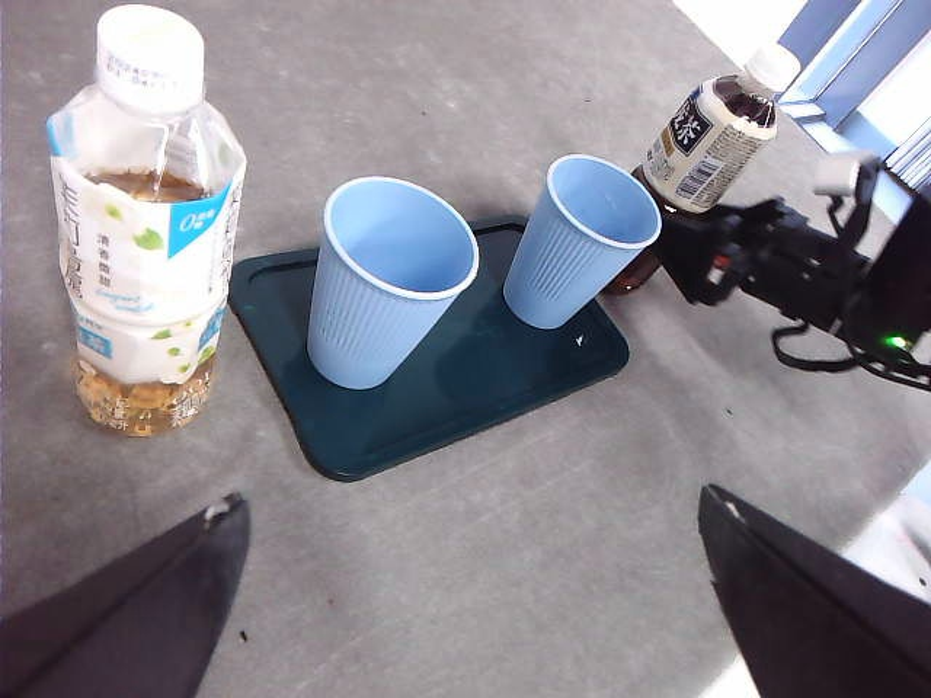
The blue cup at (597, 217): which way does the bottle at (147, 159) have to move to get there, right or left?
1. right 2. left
1
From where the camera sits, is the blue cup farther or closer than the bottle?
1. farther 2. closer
1
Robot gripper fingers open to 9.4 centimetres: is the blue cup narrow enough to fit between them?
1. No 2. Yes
2
